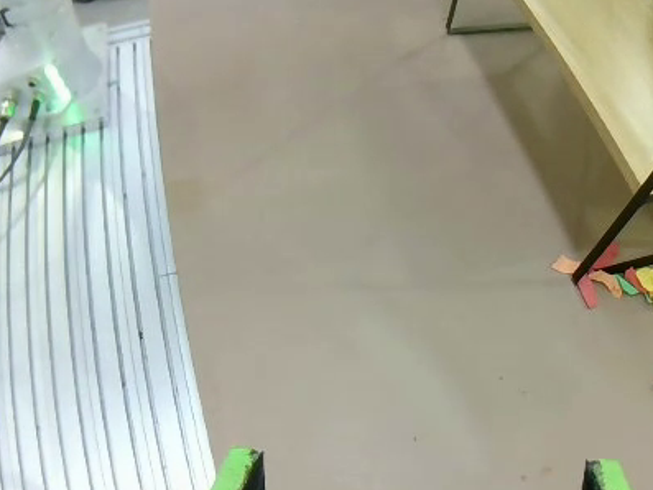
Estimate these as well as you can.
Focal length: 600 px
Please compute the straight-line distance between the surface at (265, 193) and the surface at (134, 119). It's about 411 mm.
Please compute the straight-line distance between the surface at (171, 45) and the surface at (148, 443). It's about 530 mm.
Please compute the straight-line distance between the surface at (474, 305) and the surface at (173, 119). It's about 428 mm.
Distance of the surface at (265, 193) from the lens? Around 649 mm.
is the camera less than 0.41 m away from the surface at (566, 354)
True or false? False
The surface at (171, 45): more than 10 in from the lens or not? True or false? True
